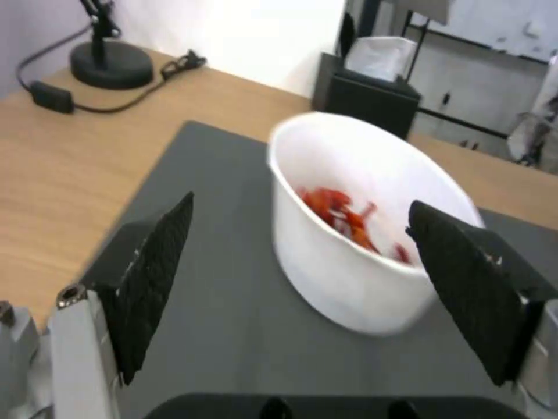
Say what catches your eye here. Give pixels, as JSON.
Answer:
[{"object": "bowl", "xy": [361, 245]}]

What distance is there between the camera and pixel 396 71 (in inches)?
23.69

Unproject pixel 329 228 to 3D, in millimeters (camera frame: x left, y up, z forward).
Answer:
(-42, -11, 235)

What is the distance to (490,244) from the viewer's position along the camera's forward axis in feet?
0.292

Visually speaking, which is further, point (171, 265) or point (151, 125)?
point (151, 125)

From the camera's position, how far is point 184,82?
0.620 metres

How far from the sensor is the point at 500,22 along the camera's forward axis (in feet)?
7.817

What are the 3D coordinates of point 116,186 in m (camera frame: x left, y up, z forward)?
(0.206, 0.024, 0.356)

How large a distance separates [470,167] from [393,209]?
403mm

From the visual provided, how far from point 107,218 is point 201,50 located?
0.487 meters

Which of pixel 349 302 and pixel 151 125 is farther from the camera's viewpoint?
pixel 151 125

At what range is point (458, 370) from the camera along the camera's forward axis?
0.295 m

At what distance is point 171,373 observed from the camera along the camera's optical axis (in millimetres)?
232

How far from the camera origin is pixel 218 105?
0.578 metres

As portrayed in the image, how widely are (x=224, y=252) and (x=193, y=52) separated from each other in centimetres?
52.1

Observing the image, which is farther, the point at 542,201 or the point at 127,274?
the point at 542,201

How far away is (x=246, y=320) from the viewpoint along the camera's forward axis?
278 mm

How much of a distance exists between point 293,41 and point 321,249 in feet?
1.766
